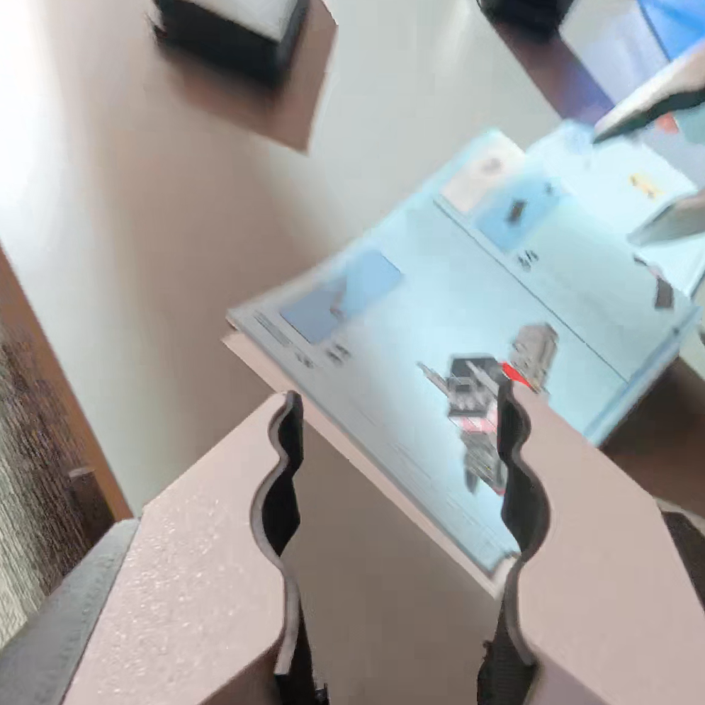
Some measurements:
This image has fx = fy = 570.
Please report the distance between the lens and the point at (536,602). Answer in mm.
Approximately 70 mm.
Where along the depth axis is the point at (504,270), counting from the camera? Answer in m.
Approximately 0.248 m.
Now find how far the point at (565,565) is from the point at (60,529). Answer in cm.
Approximately 101.1 cm.
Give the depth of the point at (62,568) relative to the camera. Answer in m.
Approximately 0.882 m.
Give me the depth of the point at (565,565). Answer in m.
Approximately 0.076 m.
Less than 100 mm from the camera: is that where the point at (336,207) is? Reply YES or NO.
NO.
